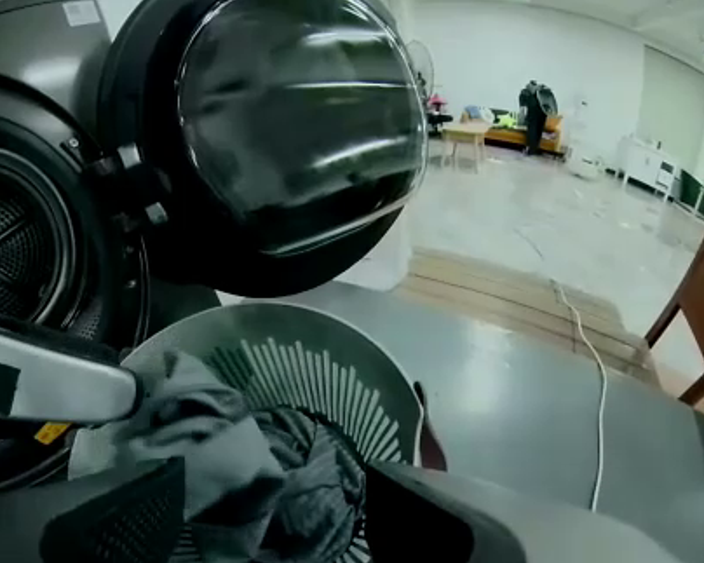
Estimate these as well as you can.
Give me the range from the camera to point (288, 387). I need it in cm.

Approximately 39 cm

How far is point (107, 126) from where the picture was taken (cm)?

Approximately 17 cm

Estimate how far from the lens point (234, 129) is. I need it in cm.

Approximately 23 cm

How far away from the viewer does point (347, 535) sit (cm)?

Approximately 25 cm

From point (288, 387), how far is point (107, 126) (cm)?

Approximately 42 cm

